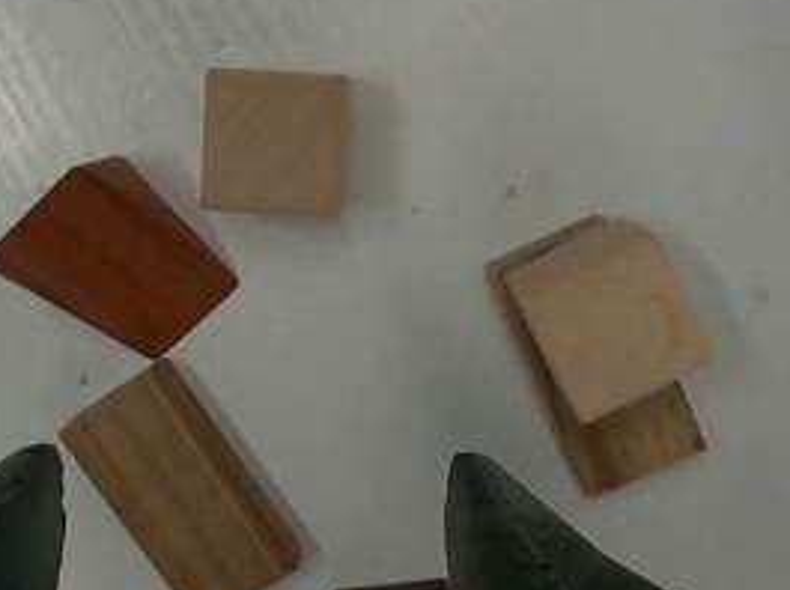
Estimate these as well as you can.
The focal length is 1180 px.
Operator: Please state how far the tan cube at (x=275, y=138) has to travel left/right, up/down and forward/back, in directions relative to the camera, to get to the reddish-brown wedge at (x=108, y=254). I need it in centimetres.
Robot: 3.7 left / 2.3 down / 1.3 forward
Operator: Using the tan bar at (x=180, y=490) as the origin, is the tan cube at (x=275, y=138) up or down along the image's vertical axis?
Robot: up
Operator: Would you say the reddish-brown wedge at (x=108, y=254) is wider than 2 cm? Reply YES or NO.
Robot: YES
